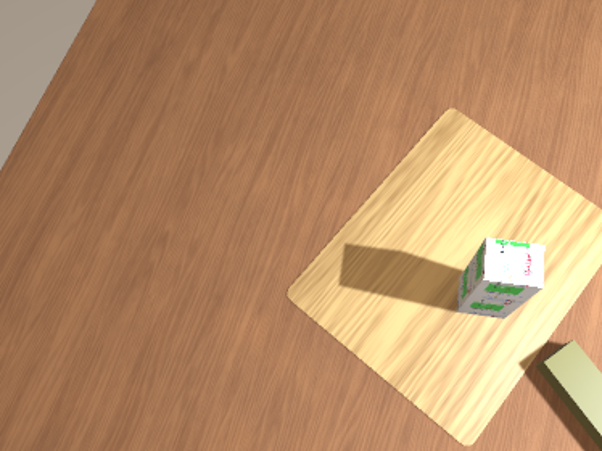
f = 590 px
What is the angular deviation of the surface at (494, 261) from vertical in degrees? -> 90 deg.
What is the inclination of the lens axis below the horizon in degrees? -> 69 deg.
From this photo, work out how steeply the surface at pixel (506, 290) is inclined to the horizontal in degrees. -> 89 deg.
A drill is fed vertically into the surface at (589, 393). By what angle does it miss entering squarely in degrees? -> 0 deg.
